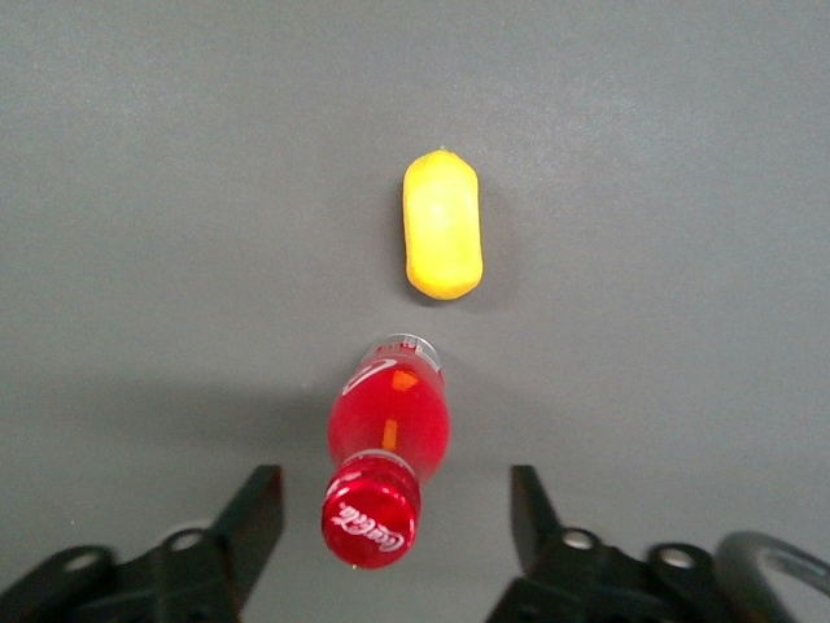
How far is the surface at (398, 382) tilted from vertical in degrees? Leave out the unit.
13
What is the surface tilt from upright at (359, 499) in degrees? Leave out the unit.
80
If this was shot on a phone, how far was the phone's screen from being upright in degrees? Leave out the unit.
84
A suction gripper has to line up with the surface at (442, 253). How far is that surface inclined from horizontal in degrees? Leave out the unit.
10
